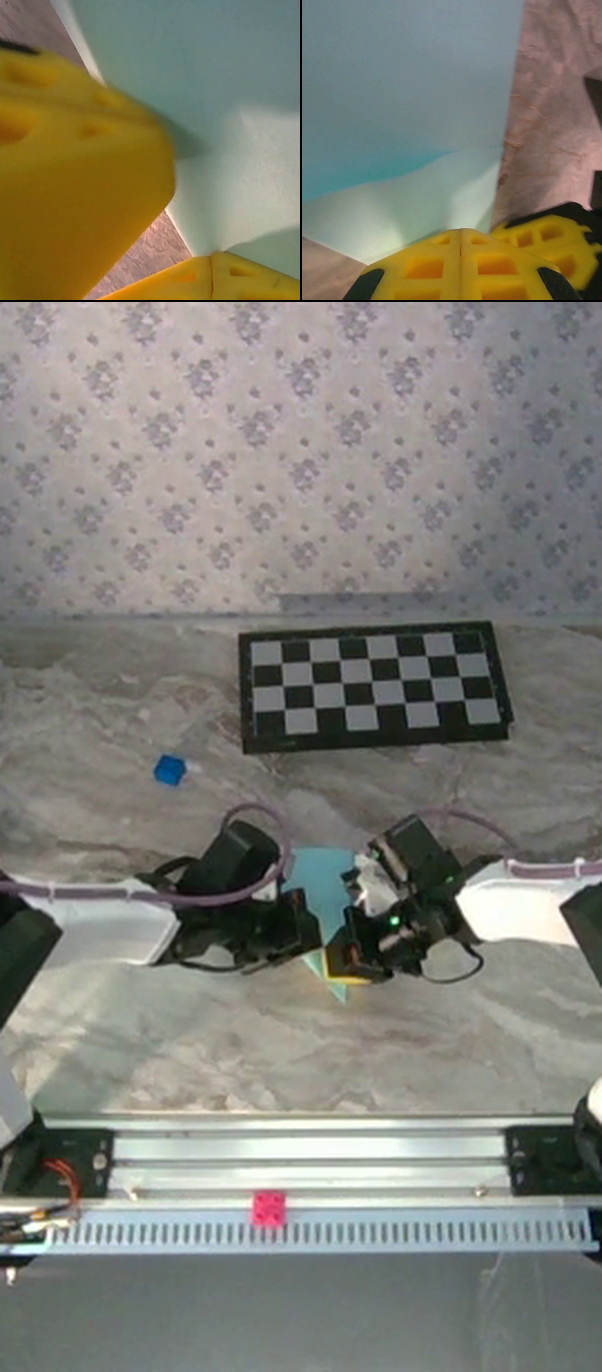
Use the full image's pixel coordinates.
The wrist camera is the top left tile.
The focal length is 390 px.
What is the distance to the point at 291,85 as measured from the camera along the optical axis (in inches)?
2.29

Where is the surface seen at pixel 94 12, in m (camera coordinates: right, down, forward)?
(-0.013, -0.033, 0.094)

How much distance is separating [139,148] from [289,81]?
0.027 meters

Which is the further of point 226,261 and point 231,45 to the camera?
point 226,261

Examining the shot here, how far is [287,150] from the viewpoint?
0.064 meters

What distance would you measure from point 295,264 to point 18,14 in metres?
0.112

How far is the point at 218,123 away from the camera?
7.4 cm

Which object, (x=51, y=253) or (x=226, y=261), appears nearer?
(x=51, y=253)

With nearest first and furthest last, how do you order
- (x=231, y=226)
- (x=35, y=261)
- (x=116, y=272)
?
(x=35, y=261) < (x=231, y=226) < (x=116, y=272)

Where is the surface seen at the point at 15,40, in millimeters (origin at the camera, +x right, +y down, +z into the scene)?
(-46, -38, 140)

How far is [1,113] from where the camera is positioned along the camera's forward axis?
0.064 metres

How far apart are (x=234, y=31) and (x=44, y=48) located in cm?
7.7

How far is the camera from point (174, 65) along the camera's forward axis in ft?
0.256

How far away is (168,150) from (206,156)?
0.014 metres

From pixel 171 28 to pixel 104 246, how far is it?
0.042 meters

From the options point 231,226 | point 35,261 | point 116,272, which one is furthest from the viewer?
point 116,272

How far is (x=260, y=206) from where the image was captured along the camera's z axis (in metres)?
0.075

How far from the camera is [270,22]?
0.187 ft

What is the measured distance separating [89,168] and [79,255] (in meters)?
0.014

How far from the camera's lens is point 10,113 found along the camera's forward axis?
0.065 m

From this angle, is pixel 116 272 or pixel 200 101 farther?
pixel 116 272

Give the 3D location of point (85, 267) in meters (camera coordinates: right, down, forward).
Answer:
(-0.010, 0.018, 0.064)

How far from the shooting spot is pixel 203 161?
0.083 meters
